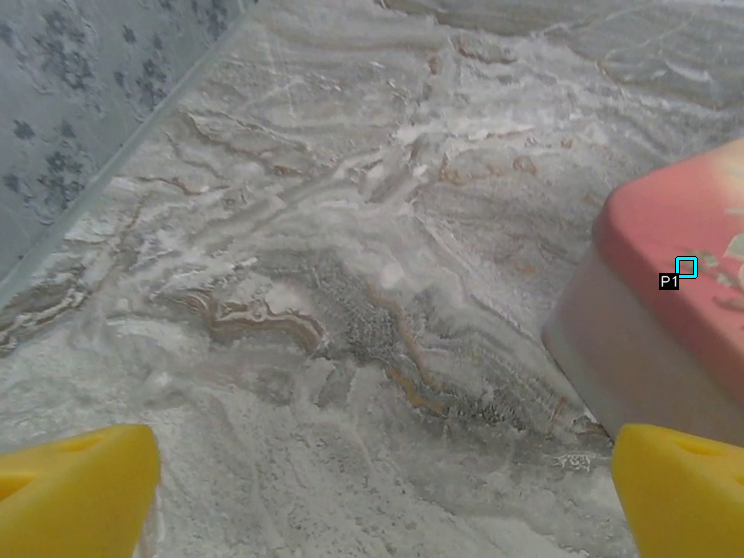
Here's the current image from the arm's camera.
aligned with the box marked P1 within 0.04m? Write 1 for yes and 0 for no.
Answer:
0
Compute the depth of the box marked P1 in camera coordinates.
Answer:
0.122m
